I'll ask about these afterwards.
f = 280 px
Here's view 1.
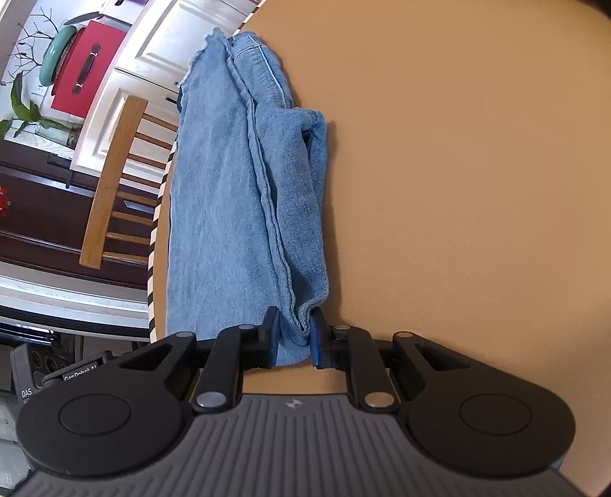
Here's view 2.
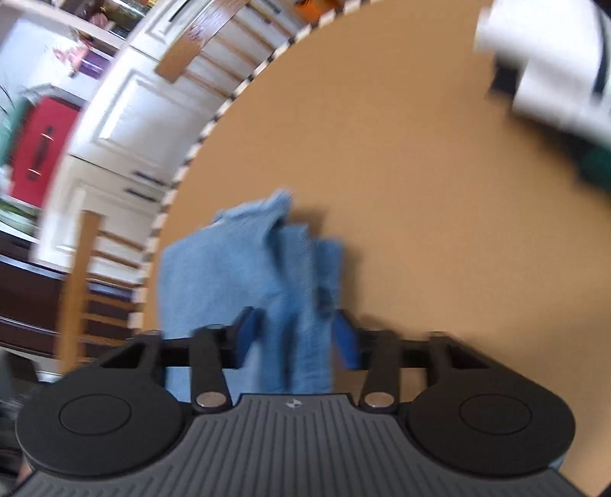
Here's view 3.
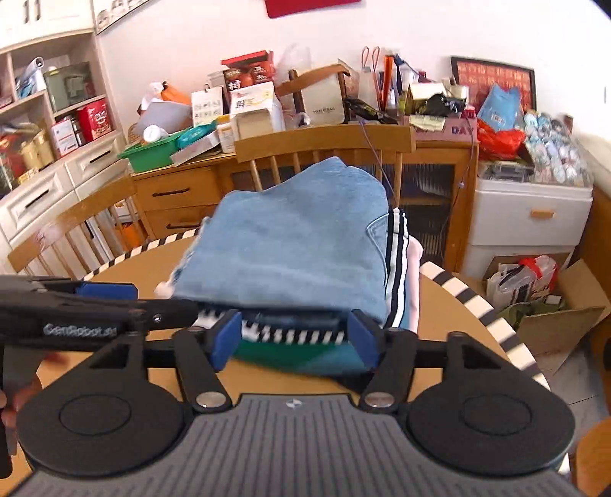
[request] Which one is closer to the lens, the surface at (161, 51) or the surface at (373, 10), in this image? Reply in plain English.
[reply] Of the surface at (161, 51) and the surface at (373, 10), nearest the camera position is the surface at (373, 10).
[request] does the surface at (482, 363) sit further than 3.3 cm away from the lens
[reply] yes
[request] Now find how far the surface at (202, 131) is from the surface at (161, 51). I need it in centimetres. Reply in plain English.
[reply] A straight line from the surface at (161, 51) to the surface at (202, 131) would be 68.6 cm long.
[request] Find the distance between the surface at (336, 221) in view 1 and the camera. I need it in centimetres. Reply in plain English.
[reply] The surface at (336, 221) in view 1 sits 17.0 cm from the camera.
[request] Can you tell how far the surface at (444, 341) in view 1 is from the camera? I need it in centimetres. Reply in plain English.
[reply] The surface at (444, 341) in view 1 lies at roughly 11.1 cm from the camera.
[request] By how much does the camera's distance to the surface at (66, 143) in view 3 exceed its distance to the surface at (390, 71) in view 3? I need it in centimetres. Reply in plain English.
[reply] The difference in camera distance, the surface at (66, 143) in view 3 minus the surface at (390, 71) in view 3, is 24.2 cm.
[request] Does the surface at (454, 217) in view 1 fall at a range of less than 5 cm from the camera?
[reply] no
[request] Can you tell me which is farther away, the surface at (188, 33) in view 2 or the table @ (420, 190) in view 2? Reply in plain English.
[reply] In terms of distance to the camera, between the surface at (188, 33) in view 2 and the table @ (420, 190) in view 2 the larger belongs to the surface at (188, 33) in view 2.
